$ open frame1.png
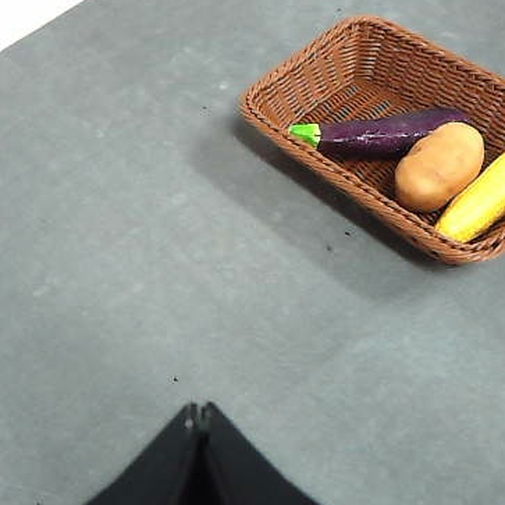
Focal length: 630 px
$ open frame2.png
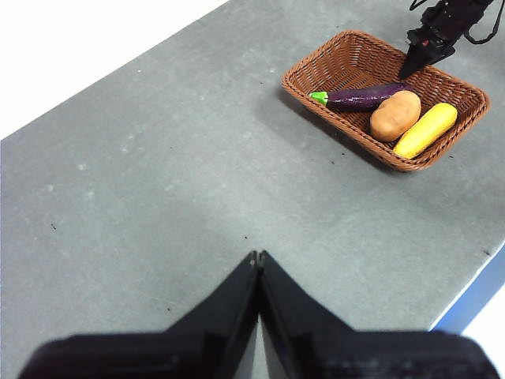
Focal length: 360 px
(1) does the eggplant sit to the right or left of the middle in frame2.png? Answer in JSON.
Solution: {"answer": "right"}
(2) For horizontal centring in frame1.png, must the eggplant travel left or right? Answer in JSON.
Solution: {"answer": "left"}
